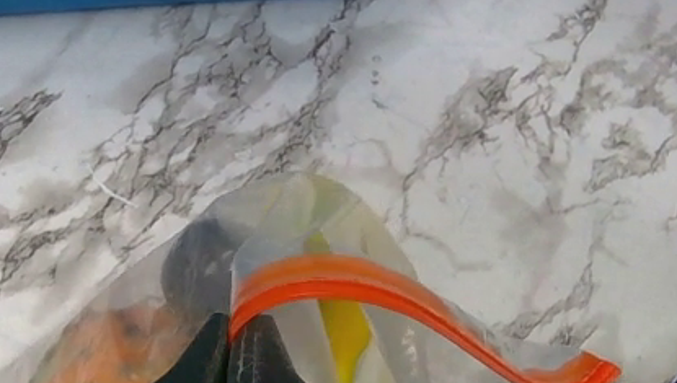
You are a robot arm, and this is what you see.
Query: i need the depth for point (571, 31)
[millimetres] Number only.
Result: 545
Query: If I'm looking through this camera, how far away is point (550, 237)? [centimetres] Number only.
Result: 45.9
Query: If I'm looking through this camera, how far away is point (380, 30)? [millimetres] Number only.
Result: 501
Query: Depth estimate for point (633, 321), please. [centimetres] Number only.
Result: 44.6
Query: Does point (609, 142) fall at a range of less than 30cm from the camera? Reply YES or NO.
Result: NO
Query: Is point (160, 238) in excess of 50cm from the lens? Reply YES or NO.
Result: NO
